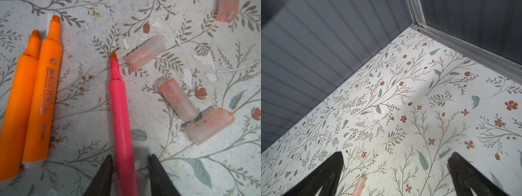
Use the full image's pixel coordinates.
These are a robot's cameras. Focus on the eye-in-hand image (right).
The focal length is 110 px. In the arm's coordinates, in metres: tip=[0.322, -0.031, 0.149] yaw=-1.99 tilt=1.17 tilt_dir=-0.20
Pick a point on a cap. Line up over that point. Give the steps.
Cap: at (359, 186)
Spot straight below the gripper: (430, 171)
Error right in the picture ~ -0.149 m
Error up in the picture ~ -0.018 m
Picture right, in the arm's axes = (cos(yaw), sin(yaw)) = (cos(-1.99), sin(-1.99)) = (-0.407, -0.913)
Picture up, in the arm's axes = (-sin(yaw), cos(yaw)) = (0.913, -0.407)
Move = error right * picture right + error up * picture up = -0.149 * (-0.407, -0.913) + (-0.018) * (0.913, -0.407) = (0.044, 0.143) m
New position = tip + move = (0.322, -0.031) + (0.044, 0.143) = (0.366, 0.112) m
Distance to move = sqrt(0.044**2 + 0.143**2) = 0.150 m
Lined up before the move (within 0.02 m)? 0.150 >= 0.02, so no
